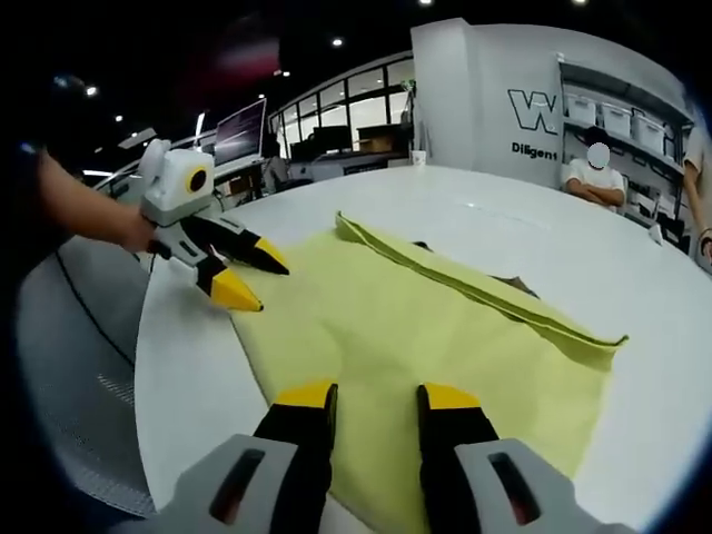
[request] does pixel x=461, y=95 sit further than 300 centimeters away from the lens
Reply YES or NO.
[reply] NO
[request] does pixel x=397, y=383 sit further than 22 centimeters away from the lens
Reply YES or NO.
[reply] NO
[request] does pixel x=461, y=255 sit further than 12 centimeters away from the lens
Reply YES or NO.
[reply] YES
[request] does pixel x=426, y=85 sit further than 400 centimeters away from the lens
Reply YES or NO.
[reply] NO
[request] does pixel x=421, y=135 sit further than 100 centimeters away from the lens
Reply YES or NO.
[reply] YES
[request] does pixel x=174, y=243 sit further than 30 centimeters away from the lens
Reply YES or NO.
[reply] NO
